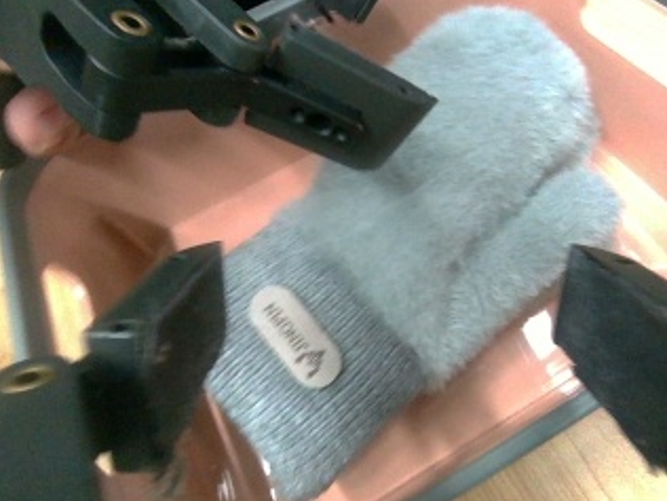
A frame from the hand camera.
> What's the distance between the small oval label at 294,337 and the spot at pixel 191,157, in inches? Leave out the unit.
5.1
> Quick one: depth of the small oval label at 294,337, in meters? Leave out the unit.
0.149
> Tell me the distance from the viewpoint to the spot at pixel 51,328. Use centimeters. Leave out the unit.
15.7
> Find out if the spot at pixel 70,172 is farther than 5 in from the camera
yes
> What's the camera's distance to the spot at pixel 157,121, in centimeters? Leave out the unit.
21.6
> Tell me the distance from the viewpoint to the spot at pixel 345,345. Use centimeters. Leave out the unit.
15.1
